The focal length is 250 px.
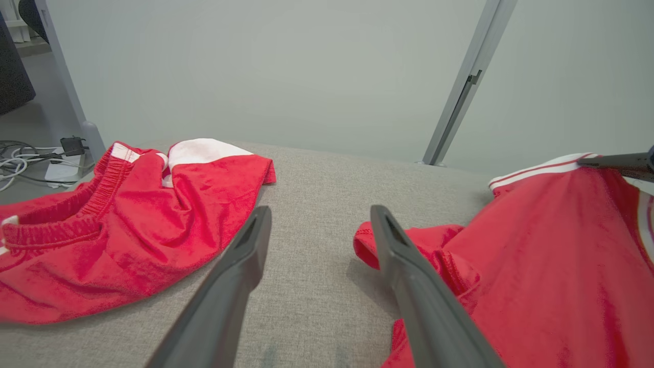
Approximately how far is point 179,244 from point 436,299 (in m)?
0.212

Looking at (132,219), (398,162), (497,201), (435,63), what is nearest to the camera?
(132,219)

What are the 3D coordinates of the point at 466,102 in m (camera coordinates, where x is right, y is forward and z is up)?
(0.371, 0.662, 0.243)

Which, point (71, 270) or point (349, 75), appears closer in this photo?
point (71, 270)

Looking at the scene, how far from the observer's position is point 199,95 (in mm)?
638

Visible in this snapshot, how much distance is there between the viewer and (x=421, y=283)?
0.227 ft

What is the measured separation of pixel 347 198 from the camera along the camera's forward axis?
319mm

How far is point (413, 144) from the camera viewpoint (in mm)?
726

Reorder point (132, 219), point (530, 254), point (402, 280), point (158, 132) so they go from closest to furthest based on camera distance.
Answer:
point (402, 280), point (132, 219), point (530, 254), point (158, 132)

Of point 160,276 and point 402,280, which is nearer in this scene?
point 402,280

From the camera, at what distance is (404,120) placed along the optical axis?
0.682m

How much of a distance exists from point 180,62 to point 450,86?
0.665 m

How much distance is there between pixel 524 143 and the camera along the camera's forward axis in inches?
28.38

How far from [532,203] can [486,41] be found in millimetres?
489

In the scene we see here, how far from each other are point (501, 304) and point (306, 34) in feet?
1.990

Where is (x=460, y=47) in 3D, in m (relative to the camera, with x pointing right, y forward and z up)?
(0.312, 0.578, 0.343)

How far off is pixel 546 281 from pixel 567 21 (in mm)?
668

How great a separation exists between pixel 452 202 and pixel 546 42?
21.81 inches

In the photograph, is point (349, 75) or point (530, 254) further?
point (349, 75)

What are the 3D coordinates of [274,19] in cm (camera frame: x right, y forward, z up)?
(-11.5, 54.5, 38.2)

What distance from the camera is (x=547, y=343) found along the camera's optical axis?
179mm

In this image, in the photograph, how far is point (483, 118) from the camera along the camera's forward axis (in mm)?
688

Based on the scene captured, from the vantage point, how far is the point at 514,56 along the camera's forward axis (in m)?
0.592
